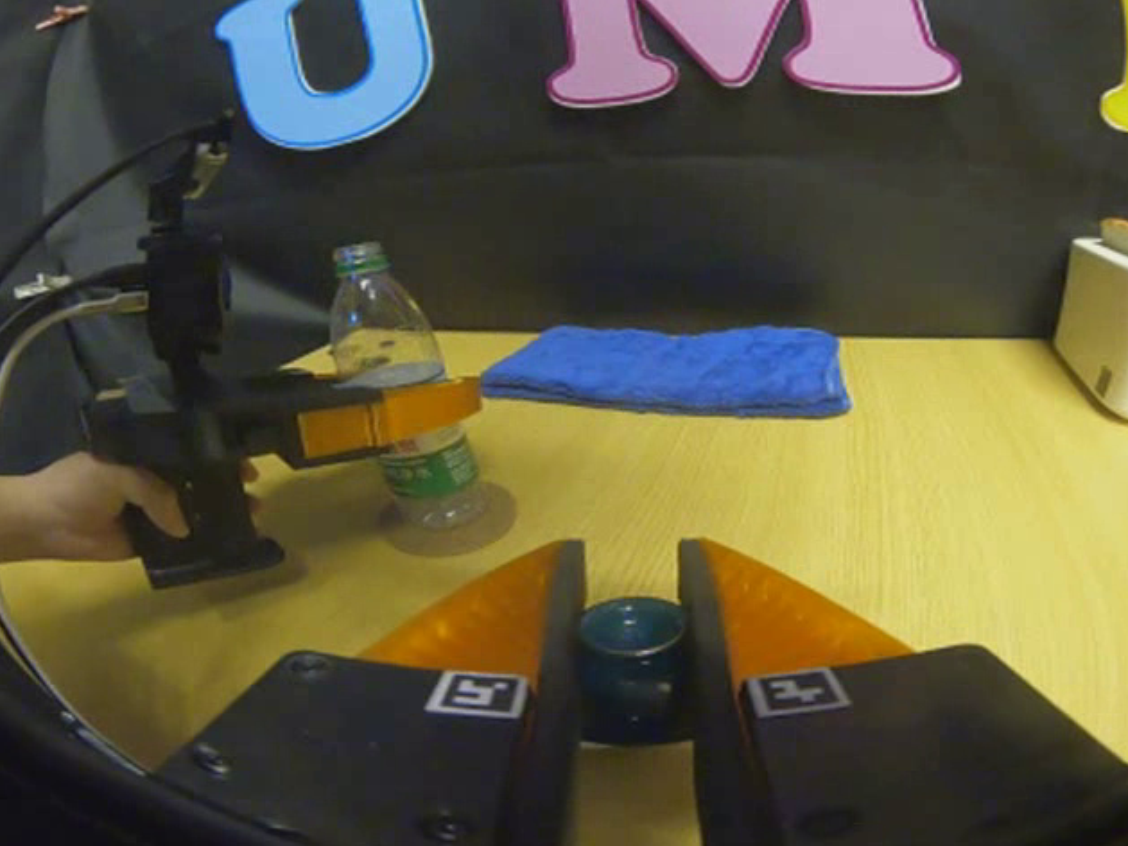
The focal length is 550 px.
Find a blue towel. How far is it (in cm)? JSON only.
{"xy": [763, 368], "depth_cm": 50.7}
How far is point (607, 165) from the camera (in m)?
0.495
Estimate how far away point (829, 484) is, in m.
0.356
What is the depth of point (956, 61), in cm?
31.9
